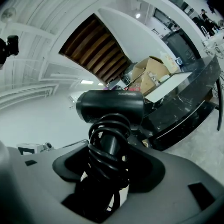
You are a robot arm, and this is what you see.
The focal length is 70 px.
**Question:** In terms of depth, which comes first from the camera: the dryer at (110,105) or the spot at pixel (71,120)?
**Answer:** the dryer at (110,105)

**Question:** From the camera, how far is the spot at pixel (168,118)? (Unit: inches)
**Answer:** 12.7 inches

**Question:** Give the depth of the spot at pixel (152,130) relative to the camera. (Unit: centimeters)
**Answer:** 37.0 centimeters

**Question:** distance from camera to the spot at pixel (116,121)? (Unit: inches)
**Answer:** 3.9 inches

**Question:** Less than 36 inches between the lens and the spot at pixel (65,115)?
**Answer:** no

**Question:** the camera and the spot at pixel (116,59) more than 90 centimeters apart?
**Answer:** yes

